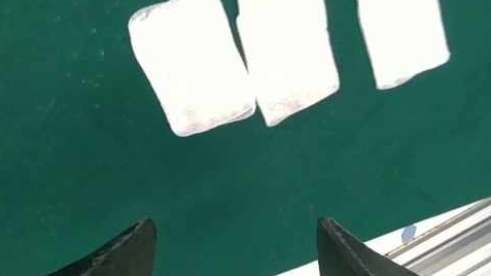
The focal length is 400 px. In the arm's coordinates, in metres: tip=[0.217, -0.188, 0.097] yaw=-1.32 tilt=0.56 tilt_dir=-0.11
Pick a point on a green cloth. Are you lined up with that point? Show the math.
Green cloth: at (51, 148)
Where the gripper would land: (209, 154)
Gap right in the image ≈ -0.080 m
Gap up in the image ≈ 0.008 m
Image right, in the arm's axes = (cos(yaw), sin(yaw)) = (cos(-1.32), sin(-1.32)) = (0.248, -0.969)
Image up, in the arm's axes = (-sin(yaw), cos(yaw)) = (0.969, 0.248)
Move = gap right × image right + gap up × image up = -0.080 × (0.248, -0.969) + 0.008 × (0.969, 0.248) = (-0.012, 0.080) m
Target = tip + move = (0.217, -0.188) + (-0.012, 0.080) = (0.205, -0.108) m
Length of the move = √((-0.012)² + 0.080²) = 0.081 m
Lined up (within 0.02 m)? 0.081 ≥ 0.02, so no
